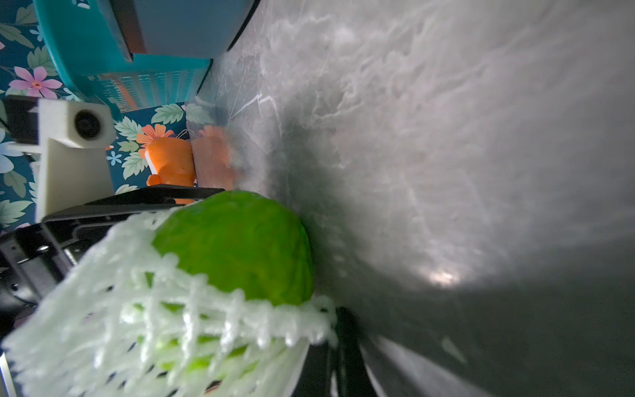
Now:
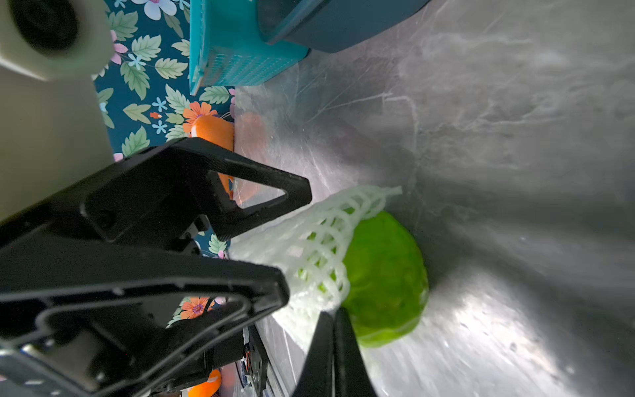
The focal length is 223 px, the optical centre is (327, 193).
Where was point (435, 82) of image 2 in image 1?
[282, 77]
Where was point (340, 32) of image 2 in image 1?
[195, 37]
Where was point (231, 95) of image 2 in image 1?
[185, 112]
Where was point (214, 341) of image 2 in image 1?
moved
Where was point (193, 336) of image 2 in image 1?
moved
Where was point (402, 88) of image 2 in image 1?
[266, 87]
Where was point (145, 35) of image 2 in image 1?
hidden
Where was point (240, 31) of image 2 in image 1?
[108, 52]
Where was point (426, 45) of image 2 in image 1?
[271, 36]
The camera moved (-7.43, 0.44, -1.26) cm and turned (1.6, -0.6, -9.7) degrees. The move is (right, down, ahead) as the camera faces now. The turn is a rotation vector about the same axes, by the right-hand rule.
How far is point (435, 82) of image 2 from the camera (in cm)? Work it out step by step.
Match in image 1: (282, 77)
Lens distortion: small, but non-square pixels can throw off triangulation
Depth by eye ≈ 12.8 cm
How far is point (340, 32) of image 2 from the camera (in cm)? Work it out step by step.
Match in image 1: (195, 37)
Lens distortion: small, but non-square pixels can throw off triangulation
Depth by eye ≈ 15.5 cm
